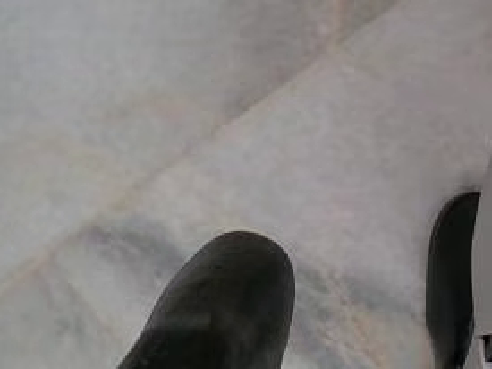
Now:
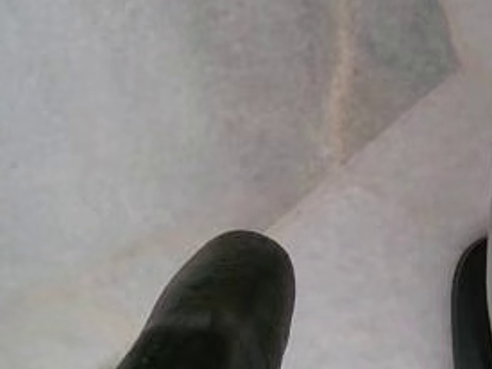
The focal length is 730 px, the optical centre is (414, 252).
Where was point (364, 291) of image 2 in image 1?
[351, 169]
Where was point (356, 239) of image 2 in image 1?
[348, 117]
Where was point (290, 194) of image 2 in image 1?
[286, 68]
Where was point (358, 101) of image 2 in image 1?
out of view
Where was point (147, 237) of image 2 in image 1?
[141, 99]
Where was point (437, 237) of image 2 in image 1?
[426, 122]
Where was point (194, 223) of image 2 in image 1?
[189, 89]
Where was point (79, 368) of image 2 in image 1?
[61, 225]
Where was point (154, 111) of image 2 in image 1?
out of view
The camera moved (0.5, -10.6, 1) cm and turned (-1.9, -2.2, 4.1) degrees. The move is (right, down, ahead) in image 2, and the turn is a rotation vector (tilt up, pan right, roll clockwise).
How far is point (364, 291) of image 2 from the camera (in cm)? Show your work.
In image 1: (351, 169)
Lens distortion: small
Without the rotation = (351, 169) rotated by (1.9, 2.2, -4.1) degrees = (372, 148)
Shift in y = 148 - 291 = -143 px
Pixels from centre = 148 - 252 = -104 px
Depth = (focal length * move down - pixels from centre * move ahead) / shift = (730 * (-10.6) - (-104) * 1) / (-143) = (-7738 - (-104)) / (-143) = -7634 / (-143) = 53.4 cm
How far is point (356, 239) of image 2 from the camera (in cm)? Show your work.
In image 1: (348, 117)
Lens distortion: small
Without the rotation = (348, 117) rotated by (1.9, 2.2, -4.1) degrees = (365, 96)
Shift in y = 96 - 239 = -143 px
Pixels from centre = 96 - 252 = -156 px
Depth = (focal length * move down - pixels from centre * move ahead) / shift = (730 * (-10.6) - (-156) * 1) / (-143) = (-7738 - (-156)) / (-143) = -7582 / (-143) = 53.0 cm
